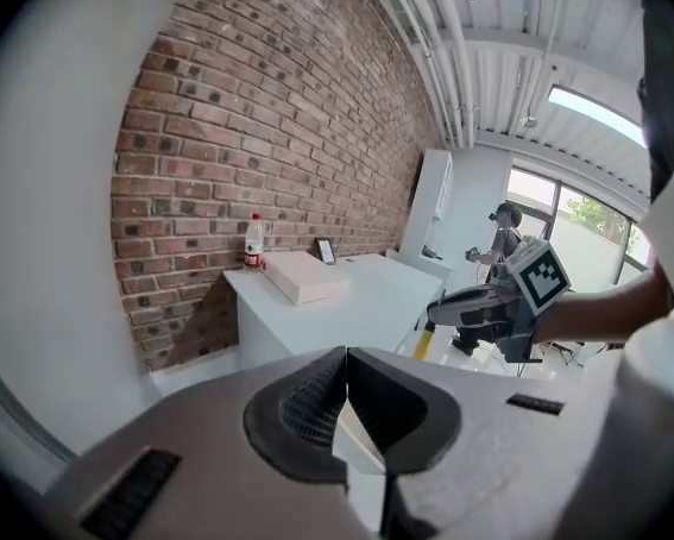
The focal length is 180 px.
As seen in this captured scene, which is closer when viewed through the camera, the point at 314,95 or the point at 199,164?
the point at 199,164

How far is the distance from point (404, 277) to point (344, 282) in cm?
58.3

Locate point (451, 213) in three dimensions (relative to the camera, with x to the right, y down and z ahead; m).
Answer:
(1.851, -0.907, 2.515)

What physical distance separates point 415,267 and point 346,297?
146.8 cm

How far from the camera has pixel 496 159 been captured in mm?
1945

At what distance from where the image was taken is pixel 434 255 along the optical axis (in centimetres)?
215.5

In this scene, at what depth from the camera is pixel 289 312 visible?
1.694 feet

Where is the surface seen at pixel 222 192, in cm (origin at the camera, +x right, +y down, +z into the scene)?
(-39.3, -26.3, 52.3)

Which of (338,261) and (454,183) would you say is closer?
(338,261)

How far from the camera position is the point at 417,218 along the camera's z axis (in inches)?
69.66

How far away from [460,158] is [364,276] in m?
2.92

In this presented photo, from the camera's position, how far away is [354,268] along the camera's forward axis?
1.05m

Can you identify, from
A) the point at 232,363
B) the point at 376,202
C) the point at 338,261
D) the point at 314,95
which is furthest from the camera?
the point at 376,202

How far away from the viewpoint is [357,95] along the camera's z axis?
28.98 inches

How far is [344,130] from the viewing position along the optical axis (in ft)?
2.60

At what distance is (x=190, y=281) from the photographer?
1.786 ft

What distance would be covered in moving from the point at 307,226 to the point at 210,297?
21.63 inches

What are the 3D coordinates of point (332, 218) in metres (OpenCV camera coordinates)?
(-0.028, -0.301, 1.009)

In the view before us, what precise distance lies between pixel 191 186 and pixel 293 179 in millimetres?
405

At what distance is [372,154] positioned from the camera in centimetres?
105.2

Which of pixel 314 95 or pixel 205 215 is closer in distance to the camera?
pixel 205 215

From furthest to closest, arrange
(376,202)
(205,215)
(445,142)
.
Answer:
1. (445,142)
2. (376,202)
3. (205,215)

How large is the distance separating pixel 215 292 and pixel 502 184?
3626 millimetres
